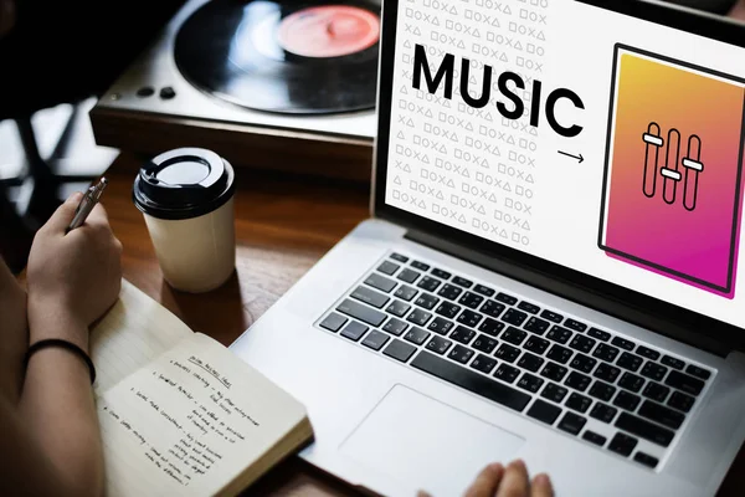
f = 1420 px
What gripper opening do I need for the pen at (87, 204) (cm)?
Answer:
1.0
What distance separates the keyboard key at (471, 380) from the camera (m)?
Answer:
1.034
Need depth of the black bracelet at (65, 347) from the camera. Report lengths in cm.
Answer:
102.8
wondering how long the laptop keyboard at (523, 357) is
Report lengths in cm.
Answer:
26.3
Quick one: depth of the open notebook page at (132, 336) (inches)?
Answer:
42.4
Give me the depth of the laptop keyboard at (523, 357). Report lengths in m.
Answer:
1.044
